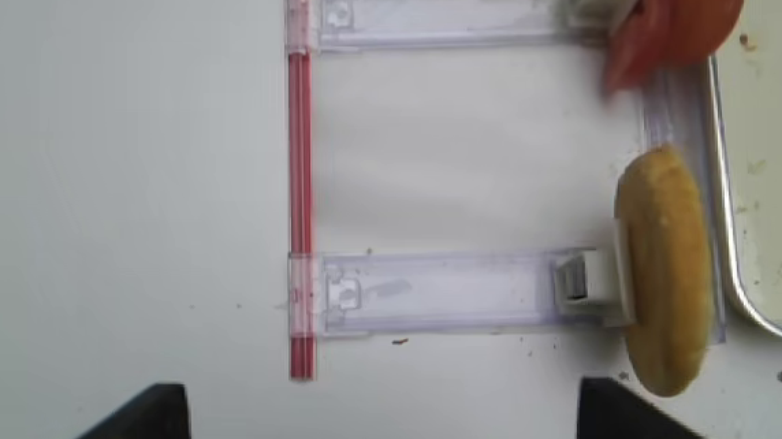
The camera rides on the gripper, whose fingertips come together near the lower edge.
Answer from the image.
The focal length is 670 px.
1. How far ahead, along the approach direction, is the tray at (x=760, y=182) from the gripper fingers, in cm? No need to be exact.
20 centimetres
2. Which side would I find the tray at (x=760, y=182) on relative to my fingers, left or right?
right
